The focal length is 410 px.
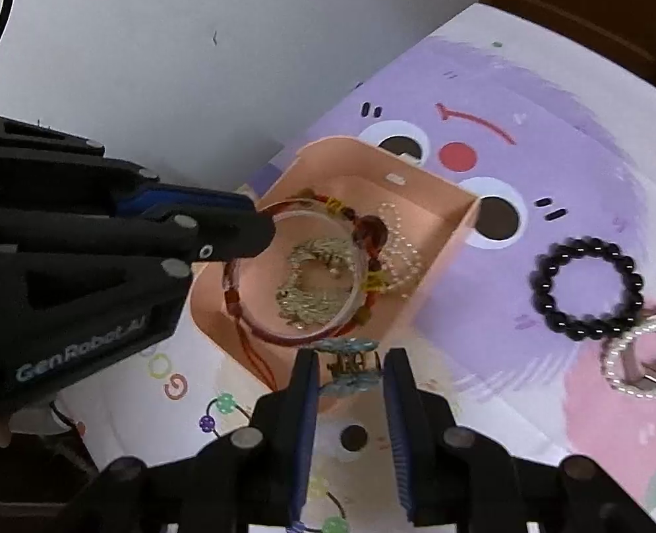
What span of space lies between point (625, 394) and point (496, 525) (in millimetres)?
243

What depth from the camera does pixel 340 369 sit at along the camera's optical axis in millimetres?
123

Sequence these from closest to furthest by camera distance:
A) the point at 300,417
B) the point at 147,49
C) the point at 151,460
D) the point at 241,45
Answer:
the point at 300,417
the point at 151,460
the point at 147,49
the point at 241,45

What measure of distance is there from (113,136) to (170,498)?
750mm

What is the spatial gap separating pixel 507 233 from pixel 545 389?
119 mm

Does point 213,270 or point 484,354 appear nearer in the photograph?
point 484,354

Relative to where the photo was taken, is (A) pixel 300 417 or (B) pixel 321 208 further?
(B) pixel 321 208

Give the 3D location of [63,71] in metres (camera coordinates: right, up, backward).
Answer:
(-0.439, 0.312, -0.499)

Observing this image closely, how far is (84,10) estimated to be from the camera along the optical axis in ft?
1.506

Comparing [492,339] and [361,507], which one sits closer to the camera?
[361,507]

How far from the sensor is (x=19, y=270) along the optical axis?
0.061 metres

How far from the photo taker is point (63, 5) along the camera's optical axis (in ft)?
1.398

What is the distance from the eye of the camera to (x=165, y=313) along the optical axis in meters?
0.088

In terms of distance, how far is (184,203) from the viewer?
5.15 inches

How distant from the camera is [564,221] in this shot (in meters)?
0.277

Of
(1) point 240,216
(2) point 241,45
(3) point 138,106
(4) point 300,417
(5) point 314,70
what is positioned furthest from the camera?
(5) point 314,70

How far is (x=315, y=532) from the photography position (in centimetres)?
21.7

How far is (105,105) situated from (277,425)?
28.28 inches

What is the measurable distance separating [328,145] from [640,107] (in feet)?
1.115

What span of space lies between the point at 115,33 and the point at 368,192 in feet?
1.823

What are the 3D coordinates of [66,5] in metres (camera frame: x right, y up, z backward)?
(-0.416, 0.398, -0.430)

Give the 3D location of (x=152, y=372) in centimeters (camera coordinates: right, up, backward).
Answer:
(-13.6, -8.2, -28.4)

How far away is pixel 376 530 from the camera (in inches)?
8.34
